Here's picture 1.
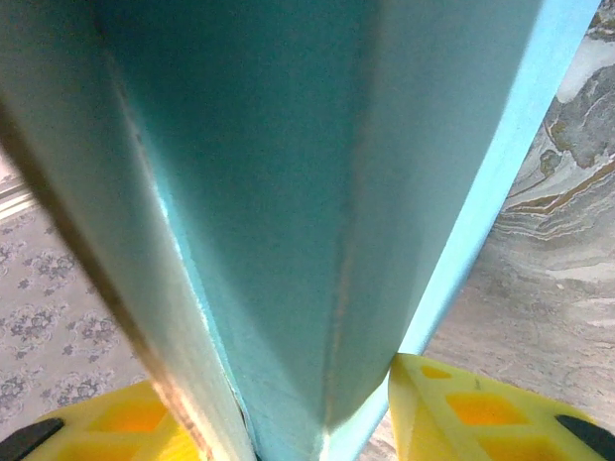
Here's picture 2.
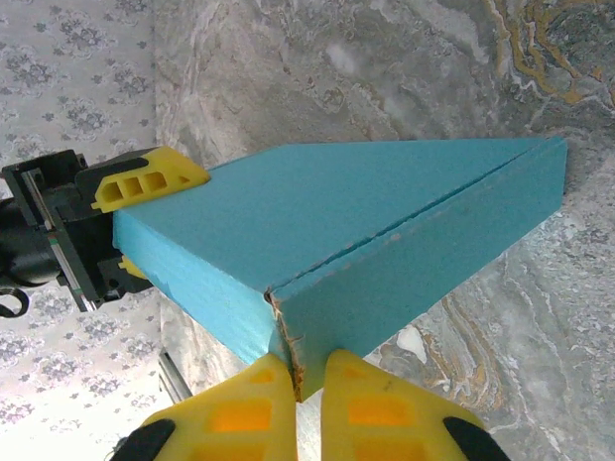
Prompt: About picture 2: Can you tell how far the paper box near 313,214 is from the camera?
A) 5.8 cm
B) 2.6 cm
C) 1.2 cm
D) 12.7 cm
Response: D) 12.7 cm

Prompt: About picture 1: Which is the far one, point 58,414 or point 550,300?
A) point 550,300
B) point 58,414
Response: A) point 550,300

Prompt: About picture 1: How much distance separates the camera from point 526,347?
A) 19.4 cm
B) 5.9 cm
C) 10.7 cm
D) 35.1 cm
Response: A) 19.4 cm

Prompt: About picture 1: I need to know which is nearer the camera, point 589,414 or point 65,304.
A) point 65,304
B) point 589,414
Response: B) point 589,414

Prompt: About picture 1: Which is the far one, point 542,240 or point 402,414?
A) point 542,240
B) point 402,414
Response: A) point 542,240

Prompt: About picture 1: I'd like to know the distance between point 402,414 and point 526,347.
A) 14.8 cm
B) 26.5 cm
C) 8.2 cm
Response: A) 14.8 cm

